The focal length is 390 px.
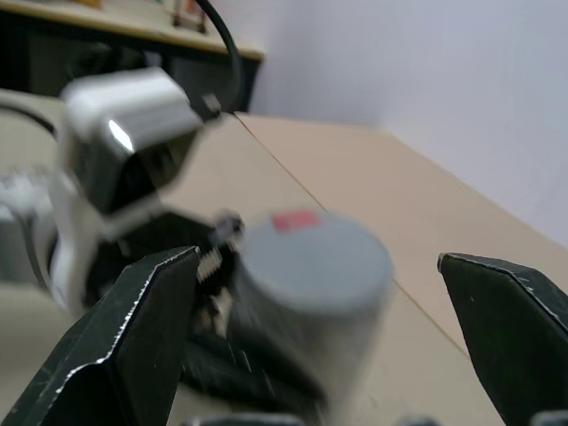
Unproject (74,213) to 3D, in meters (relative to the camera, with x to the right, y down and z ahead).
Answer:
(-0.085, 0.000, 0.159)

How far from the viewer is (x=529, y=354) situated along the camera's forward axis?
69 mm

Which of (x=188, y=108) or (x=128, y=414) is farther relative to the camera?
(x=188, y=108)

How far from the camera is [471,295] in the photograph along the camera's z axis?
0.09 m

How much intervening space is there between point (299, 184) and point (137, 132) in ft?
1.44

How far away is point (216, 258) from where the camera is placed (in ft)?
0.61

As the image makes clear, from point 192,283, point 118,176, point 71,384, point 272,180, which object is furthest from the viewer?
point 272,180

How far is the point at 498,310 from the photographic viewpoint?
7.8 cm

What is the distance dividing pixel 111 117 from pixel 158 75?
33mm

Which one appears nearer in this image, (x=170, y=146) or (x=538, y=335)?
(x=538, y=335)

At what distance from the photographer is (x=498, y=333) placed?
78 mm

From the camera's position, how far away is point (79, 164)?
0.14 m

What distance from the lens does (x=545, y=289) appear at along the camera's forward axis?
70 mm

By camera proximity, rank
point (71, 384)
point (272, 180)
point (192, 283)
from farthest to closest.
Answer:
point (272, 180) > point (192, 283) > point (71, 384)

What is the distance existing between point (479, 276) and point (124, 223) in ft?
0.49

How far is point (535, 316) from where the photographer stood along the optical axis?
67mm

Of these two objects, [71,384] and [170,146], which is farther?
[170,146]

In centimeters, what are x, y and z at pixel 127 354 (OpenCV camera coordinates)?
(-2.5, 2.2, 6.1)

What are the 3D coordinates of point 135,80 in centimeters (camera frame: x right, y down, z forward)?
(-5.4, -4.8, 14.4)

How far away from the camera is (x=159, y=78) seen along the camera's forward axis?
15.2 centimetres

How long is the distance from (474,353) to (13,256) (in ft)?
0.71

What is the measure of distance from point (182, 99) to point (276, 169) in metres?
0.43

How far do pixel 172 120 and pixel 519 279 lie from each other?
4.70 inches
